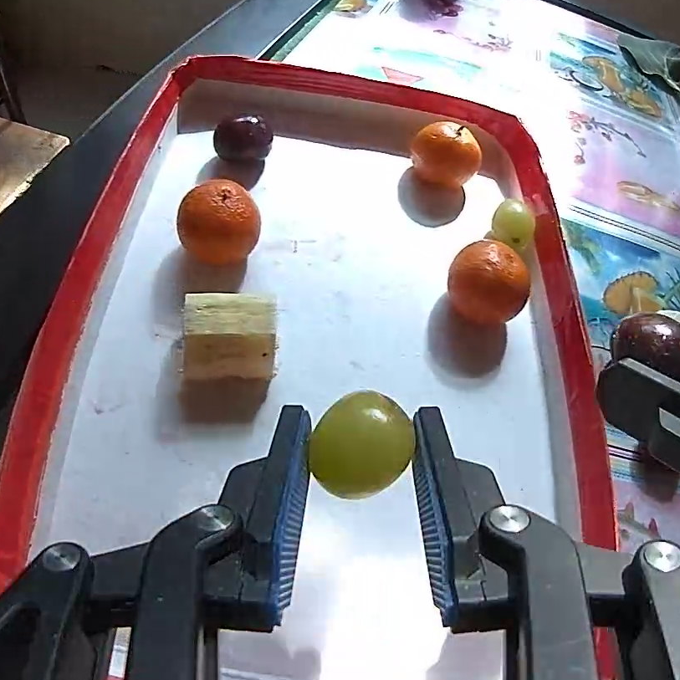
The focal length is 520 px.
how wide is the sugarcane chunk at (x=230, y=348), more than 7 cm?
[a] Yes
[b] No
b
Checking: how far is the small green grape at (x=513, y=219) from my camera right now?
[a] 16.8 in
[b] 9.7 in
b
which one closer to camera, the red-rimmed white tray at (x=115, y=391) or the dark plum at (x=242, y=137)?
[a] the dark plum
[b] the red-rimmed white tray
b
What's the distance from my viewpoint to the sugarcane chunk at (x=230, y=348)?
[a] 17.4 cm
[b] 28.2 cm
a
